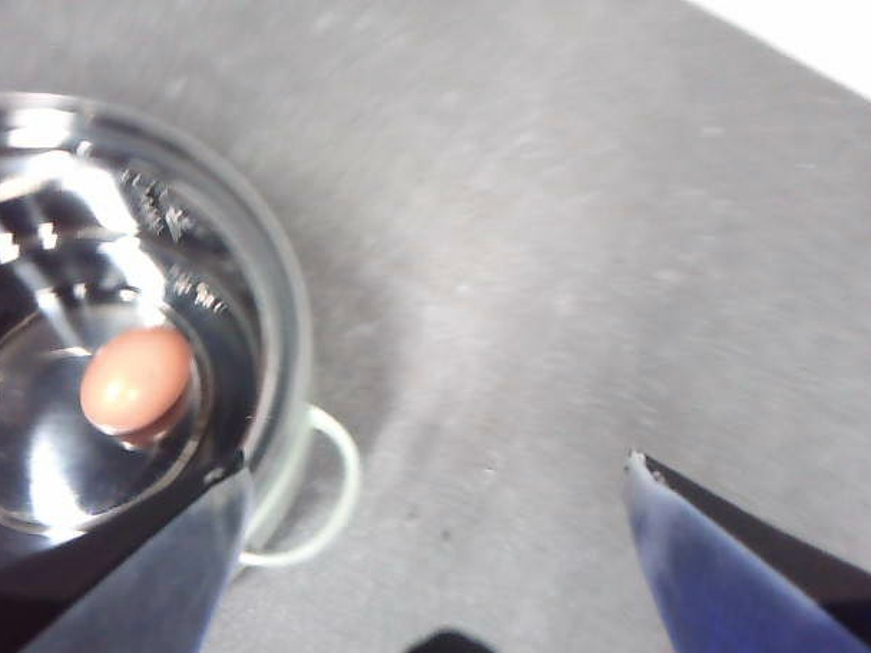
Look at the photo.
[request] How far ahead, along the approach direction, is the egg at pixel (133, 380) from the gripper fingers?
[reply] 21.3 cm
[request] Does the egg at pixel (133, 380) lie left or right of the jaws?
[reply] left
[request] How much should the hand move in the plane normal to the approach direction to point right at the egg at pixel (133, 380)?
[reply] left by 16.9 cm, down by 7.8 cm
